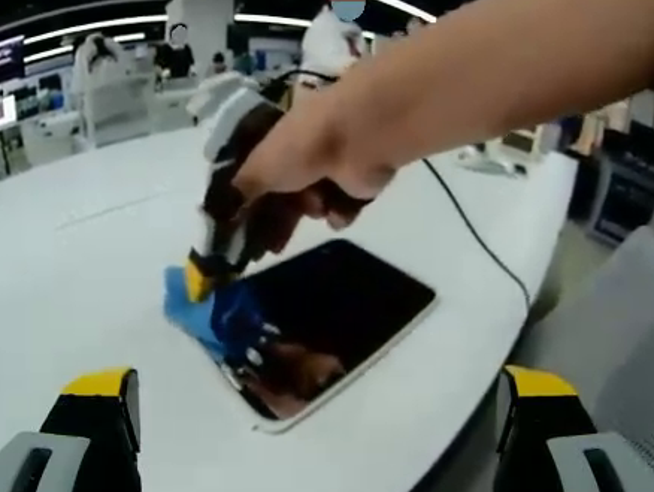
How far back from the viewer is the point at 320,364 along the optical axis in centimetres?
25.0

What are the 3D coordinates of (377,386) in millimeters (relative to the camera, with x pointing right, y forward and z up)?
(42, 239, -114)

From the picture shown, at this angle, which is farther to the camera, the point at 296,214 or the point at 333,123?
the point at 296,214

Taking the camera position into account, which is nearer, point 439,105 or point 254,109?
point 439,105

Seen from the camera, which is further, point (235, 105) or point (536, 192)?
point (536, 192)

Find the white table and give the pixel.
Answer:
(39, 301)

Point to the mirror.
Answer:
[330,323]

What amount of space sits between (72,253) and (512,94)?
0.516 meters

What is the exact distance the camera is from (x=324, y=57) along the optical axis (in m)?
1.382

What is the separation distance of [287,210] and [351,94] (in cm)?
11.2

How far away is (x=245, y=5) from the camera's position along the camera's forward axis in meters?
4.568

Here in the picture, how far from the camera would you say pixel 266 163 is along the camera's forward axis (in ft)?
0.627

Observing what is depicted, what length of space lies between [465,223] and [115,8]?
22.082ft

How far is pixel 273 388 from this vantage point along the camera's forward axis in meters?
0.226

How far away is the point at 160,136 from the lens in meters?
0.966

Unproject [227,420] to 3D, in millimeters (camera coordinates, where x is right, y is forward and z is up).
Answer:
(-71, 200, -130)

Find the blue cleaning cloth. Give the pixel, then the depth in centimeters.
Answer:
[215, 311], 24.8 centimeters

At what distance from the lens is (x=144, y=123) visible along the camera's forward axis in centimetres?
171.1

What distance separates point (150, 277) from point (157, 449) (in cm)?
21.5

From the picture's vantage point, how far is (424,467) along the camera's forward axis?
0.576ft
